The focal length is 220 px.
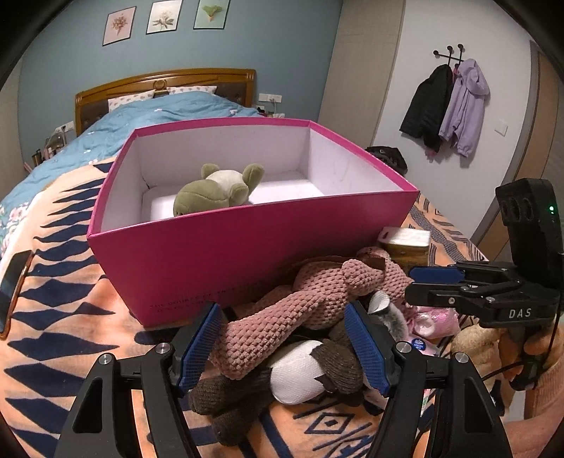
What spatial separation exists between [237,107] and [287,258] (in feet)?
5.89

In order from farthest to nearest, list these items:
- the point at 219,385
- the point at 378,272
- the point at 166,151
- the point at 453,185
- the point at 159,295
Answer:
the point at 453,185 > the point at 166,151 > the point at 378,272 > the point at 159,295 > the point at 219,385

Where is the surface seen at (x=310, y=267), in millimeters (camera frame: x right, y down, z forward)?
(20, 14, 158)

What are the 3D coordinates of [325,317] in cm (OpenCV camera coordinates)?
(2.9, 4.7, 14.4)

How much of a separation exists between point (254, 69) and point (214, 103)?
2.284 feet

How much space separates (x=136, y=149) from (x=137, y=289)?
0.23m

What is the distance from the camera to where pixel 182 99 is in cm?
124.9

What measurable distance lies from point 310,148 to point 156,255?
0.33m

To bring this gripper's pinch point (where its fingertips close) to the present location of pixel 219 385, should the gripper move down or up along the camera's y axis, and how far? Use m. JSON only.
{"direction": "down", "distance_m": 0.050}

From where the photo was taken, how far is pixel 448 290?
0.406ft

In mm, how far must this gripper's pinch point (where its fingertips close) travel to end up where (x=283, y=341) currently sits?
30

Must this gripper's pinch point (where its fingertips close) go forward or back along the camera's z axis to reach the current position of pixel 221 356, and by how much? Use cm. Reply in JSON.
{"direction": "back", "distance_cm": 2.5}

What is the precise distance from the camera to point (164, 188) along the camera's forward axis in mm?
295

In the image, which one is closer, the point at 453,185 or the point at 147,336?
the point at 147,336

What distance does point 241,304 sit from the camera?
7.52 inches

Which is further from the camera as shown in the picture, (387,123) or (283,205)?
(387,123)

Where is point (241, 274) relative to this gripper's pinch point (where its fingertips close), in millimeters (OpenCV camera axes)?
(-31, -15, 29)

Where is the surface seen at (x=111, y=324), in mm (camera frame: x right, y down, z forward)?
(-154, 68, 141)

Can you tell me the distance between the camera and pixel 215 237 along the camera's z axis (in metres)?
0.12

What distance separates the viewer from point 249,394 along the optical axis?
0.383 feet

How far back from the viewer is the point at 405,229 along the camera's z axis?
0.631 ft

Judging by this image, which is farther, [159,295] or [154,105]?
[154,105]

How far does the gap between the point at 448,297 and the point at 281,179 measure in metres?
0.32

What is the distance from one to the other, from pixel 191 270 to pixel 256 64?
2.30m

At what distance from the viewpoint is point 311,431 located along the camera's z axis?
116 millimetres

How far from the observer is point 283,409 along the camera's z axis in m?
0.13

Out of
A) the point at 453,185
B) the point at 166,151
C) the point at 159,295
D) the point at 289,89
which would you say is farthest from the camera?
the point at 289,89
